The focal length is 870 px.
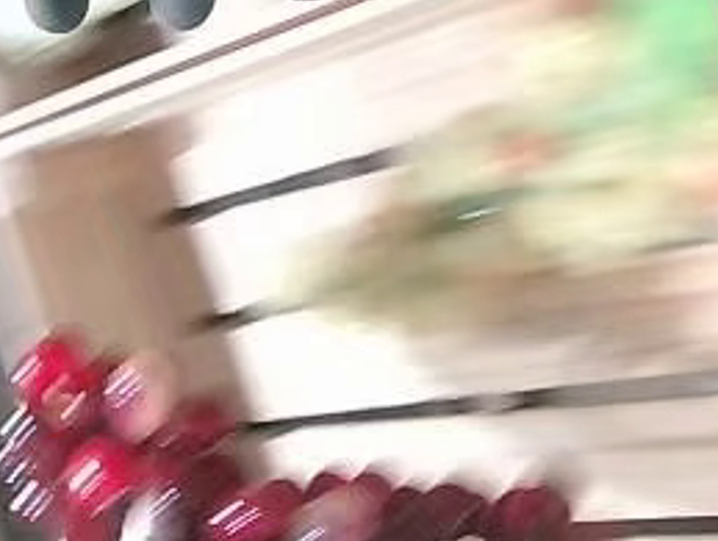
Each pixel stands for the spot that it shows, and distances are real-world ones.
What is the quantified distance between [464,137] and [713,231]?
117mm

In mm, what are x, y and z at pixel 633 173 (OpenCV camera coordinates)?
(118, -44, 439)

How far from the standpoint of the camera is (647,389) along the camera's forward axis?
505 mm

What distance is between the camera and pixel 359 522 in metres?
0.31

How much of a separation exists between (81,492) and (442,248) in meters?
0.26

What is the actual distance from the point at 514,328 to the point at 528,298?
0.02 metres

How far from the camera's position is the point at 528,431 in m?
0.53

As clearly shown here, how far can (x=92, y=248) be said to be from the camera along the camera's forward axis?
1.604 feet

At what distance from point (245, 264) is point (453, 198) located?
0.13 metres

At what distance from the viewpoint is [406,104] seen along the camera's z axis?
48.1 cm

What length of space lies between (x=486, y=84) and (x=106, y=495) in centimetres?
27.8

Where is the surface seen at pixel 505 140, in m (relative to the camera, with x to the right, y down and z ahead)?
(0.068, -0.064, 0.460)

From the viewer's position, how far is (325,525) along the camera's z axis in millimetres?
303

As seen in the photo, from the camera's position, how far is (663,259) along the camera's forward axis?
0.48 m

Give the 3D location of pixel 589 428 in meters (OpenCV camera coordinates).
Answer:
(0.116, 0.083, 0.519)

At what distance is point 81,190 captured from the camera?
0.48 meters

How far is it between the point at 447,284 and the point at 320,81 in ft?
0.43

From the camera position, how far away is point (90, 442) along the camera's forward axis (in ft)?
0.97
